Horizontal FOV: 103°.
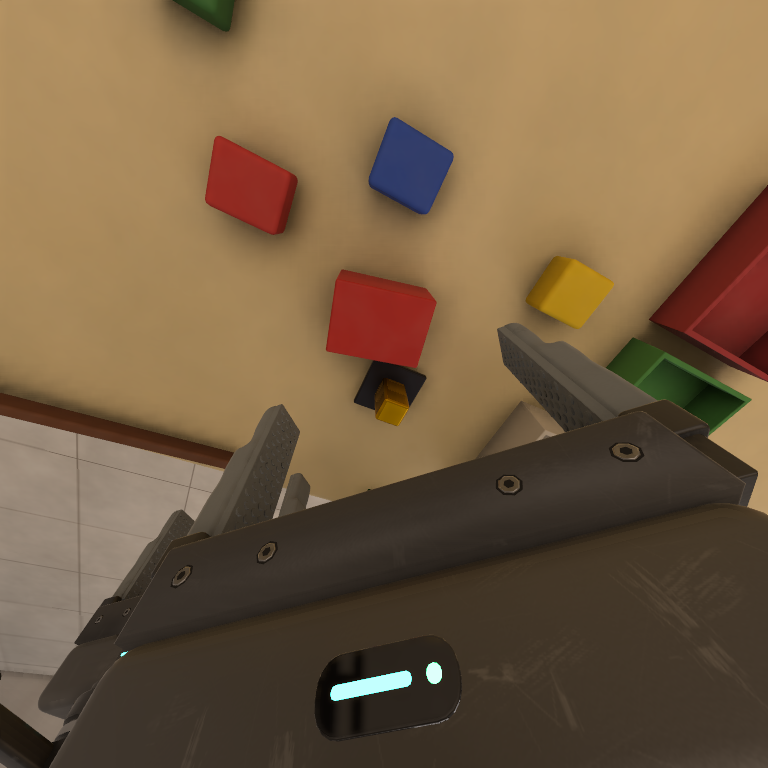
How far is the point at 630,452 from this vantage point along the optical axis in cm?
5.2

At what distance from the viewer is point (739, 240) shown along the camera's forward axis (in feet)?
0.836

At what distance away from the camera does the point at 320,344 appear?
30.2 centimetres

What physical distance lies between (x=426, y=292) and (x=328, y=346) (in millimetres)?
95

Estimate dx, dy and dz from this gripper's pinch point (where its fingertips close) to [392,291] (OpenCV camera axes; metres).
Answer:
(0.003, -0.071, 0.079)

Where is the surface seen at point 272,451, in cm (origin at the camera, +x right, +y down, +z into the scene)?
(-4.8, 2.9, 13.1)

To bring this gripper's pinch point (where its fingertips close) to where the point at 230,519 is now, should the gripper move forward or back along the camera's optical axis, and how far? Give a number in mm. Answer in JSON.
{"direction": "back", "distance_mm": 56}

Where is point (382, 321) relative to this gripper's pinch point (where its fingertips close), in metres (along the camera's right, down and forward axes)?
(-0.005, -0.050, 0.089)

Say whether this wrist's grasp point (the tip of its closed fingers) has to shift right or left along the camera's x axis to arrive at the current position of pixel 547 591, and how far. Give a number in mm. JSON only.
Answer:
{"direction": "right", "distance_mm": 18}

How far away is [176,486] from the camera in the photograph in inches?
54.65

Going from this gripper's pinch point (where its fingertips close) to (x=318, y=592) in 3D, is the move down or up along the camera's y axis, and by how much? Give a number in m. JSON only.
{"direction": "down", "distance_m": 0.036}

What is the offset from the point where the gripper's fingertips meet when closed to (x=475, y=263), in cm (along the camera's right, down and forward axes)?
(7.9, -10.8, 11.8)

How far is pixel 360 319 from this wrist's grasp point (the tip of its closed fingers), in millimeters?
104

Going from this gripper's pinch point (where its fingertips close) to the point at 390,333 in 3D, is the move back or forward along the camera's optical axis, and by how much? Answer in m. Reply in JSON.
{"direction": "forward", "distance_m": 0.094}

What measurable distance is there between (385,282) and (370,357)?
0.213ft

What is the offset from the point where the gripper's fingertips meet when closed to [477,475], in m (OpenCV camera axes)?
(0.015, 0.018, -0.093)

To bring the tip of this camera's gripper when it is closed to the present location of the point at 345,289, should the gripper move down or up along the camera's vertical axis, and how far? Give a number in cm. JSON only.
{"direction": "up", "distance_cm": 7.1}

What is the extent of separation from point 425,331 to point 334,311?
0.075 m

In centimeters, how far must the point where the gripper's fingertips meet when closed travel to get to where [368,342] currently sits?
10.4

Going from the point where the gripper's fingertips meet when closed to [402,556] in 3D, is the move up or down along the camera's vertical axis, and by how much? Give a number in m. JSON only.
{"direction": "down", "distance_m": 0.030}
